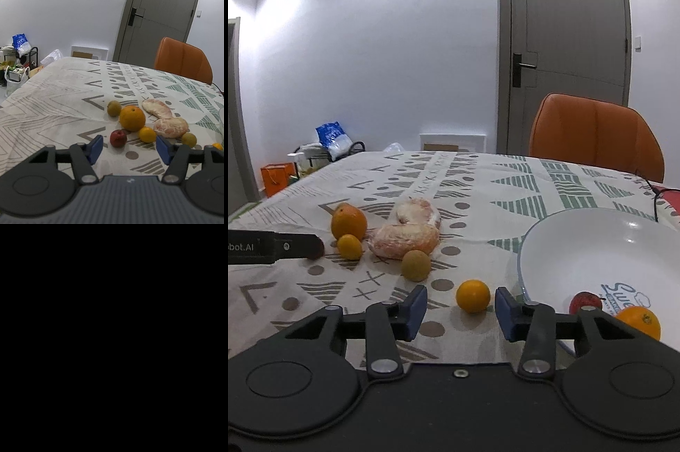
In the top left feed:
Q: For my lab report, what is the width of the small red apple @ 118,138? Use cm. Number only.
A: 2.3
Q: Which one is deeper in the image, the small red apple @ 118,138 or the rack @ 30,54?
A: rack
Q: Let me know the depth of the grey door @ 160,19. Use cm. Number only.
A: 146.1
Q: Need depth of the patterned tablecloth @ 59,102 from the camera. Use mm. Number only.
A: 231
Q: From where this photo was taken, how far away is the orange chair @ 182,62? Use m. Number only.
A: 0.844
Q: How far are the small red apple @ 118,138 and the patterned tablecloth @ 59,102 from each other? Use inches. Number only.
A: 5.2
